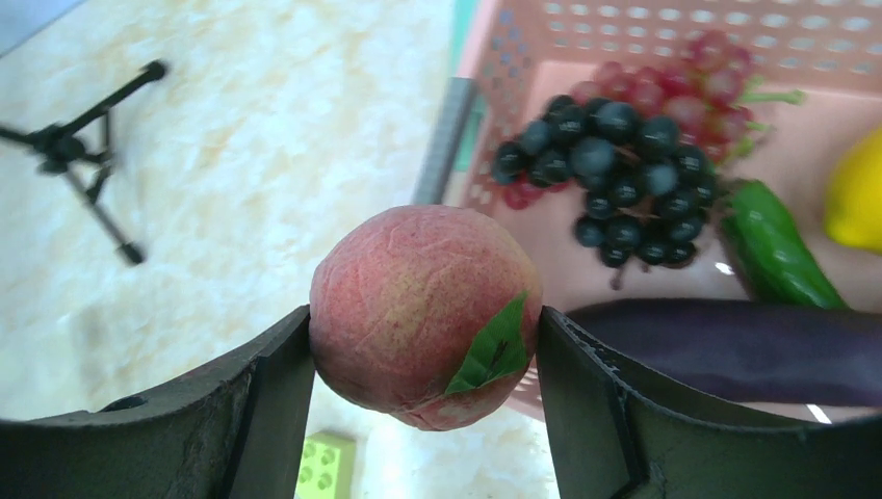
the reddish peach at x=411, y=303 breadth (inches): 3
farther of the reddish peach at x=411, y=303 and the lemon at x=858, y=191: lemon
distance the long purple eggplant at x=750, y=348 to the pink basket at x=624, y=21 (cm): 17
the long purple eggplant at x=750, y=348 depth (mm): 186
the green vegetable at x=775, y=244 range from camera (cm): 21
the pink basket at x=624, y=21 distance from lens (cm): 24
